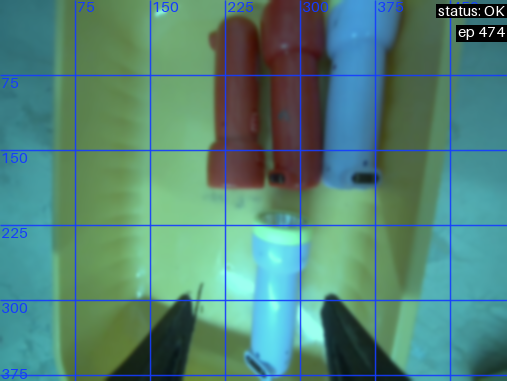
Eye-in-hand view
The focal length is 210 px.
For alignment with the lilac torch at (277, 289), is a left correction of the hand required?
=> no
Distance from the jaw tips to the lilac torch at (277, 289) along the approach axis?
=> 4.6 cm
